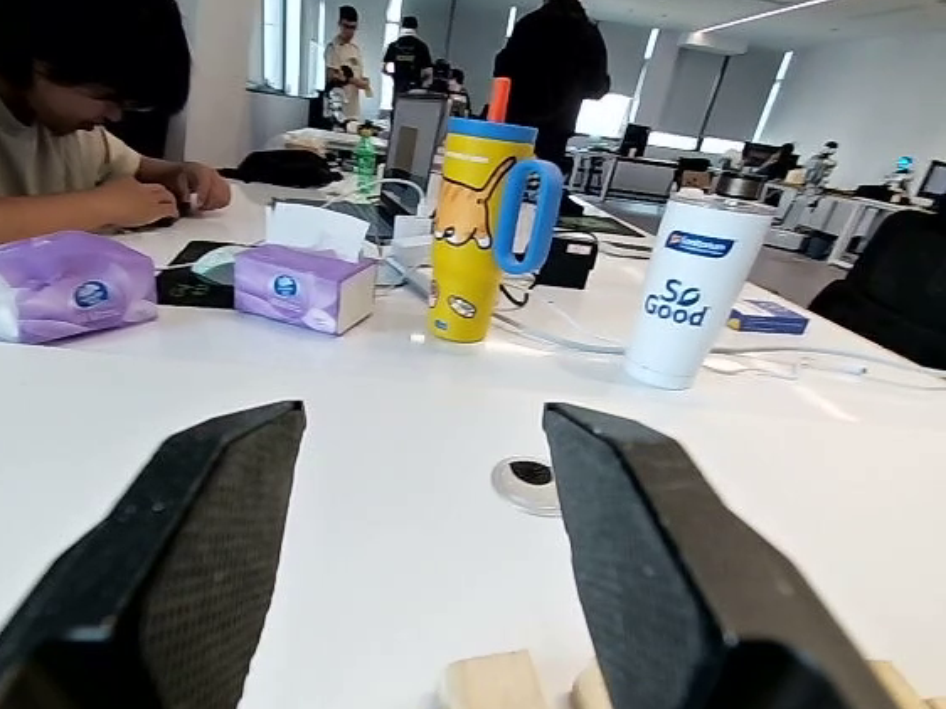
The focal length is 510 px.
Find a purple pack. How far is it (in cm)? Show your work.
Position in the image: (61, 285)
Edges: (49, 237), (68, 336)
Size in the image = sqrt((68 - 49)^2 + (336 - 237)^2) = 101 px
Physical size ≈ 8.8 cm
Distance from the camera = focal length * physical size / size in the image = 510 * 8.8 / 101 = 44.4 cm
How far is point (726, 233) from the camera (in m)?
0.420
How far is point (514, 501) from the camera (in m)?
0.310
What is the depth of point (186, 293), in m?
0.561
